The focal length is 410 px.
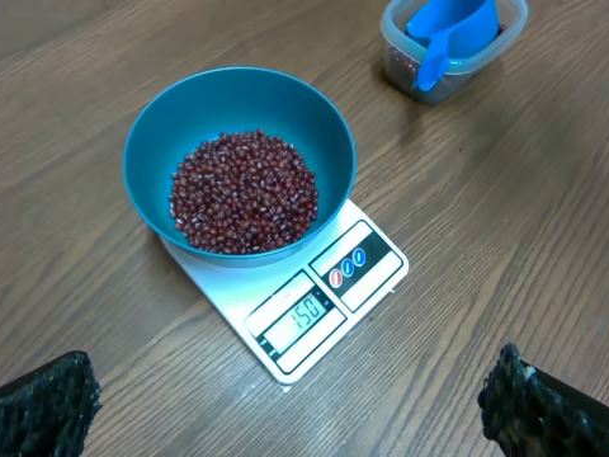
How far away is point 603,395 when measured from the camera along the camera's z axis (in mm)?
340

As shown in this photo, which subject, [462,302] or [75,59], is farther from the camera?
[75,59]

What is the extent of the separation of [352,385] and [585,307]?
227mm

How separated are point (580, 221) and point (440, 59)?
0.709 ft

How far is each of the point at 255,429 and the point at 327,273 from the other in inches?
5.25

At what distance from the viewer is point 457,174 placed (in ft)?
1.407

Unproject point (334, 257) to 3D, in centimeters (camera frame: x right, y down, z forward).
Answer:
(2.6, 2.5, 35.5)

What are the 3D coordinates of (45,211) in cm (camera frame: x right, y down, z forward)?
(-24.1, -1.6, 37.7)

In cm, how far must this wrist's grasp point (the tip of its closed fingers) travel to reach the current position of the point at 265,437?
24.6

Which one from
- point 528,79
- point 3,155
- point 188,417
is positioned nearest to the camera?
point 188,417

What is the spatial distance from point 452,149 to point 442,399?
0.835 feet

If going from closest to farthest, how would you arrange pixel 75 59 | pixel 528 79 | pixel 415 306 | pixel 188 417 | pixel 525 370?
pixel 525 370, pixel 188 417, pixel 415 306, pixel 75 59, pixel 528 79

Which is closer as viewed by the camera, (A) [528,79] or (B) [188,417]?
(B) [188,417]

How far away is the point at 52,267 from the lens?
13.93 inches

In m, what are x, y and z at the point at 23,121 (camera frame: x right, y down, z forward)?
(-0.293, -0.112, 0.422)

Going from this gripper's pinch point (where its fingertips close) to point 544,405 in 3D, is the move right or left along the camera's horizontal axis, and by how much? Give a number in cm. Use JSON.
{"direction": "right", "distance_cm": 4.8}

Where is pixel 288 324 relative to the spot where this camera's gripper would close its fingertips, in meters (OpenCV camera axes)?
(-0.010, 0.043, 0.235)

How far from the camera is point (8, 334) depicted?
0.326 m

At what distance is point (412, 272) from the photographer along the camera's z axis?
37.7 centimetres

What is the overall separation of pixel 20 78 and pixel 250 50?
25.7 centimetres

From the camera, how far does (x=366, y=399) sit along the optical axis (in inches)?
12.77

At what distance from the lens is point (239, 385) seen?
323 mm

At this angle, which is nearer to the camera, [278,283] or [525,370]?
[525,370]

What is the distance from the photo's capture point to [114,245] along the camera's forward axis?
36.7cm

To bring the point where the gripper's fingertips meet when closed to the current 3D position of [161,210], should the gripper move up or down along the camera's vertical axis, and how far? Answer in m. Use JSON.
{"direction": "up", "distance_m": 0.048}

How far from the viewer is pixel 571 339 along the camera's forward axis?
14.12 inches

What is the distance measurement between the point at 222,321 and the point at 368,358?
12.5 cm
